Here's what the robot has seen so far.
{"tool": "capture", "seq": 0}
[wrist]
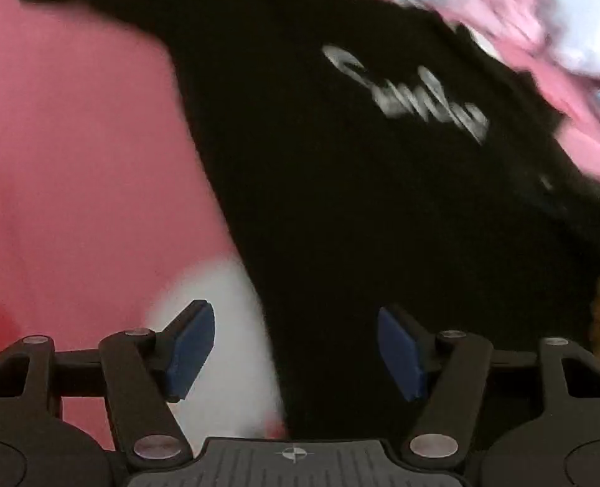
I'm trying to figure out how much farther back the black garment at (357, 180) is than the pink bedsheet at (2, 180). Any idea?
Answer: 104 mm.
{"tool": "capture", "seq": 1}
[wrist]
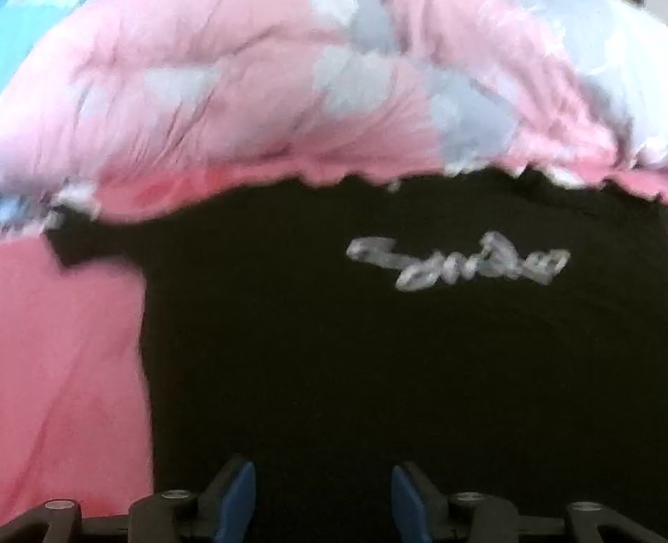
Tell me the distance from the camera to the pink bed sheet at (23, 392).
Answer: 223 mm.
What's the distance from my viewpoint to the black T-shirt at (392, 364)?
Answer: 255 mm.
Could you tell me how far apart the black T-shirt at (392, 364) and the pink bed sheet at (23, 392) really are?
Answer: 183 mm.
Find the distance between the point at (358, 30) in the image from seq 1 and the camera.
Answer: 641 mm.
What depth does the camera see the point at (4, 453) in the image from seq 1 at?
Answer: 185 mm.
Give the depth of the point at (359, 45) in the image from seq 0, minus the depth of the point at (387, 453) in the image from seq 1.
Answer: 198 mm.
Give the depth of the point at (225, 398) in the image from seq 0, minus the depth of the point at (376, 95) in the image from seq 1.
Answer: -389 mm.
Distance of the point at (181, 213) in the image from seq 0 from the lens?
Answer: 217 mm.
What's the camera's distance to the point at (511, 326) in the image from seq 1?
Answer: 290 mm.
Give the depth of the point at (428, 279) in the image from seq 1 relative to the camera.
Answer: 342 mm.
